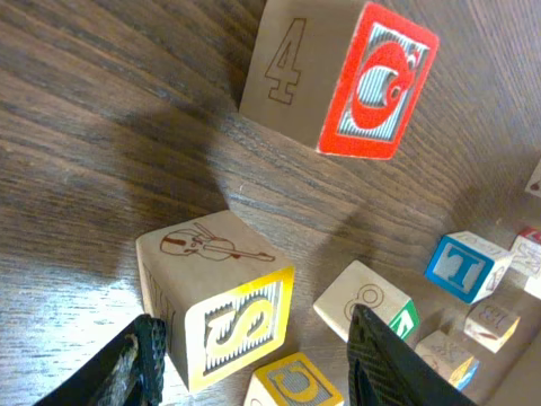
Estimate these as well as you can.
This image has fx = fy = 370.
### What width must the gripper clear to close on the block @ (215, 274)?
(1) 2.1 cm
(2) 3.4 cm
(2) 3.4 cm

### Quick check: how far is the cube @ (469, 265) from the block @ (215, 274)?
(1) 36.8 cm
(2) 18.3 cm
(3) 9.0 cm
(2) 18.3 cm

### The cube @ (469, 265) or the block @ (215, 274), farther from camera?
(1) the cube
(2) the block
(1) the cube

